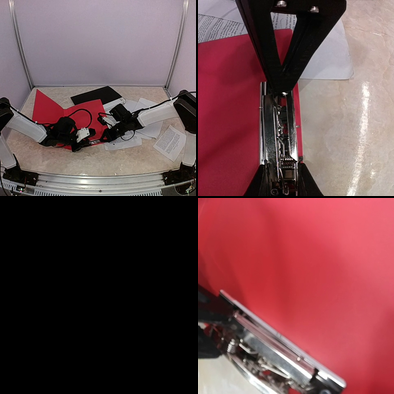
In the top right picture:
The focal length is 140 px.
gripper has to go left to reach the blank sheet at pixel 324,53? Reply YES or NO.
NO
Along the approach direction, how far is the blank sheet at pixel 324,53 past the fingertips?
7.7 centimetres from the fingertips.
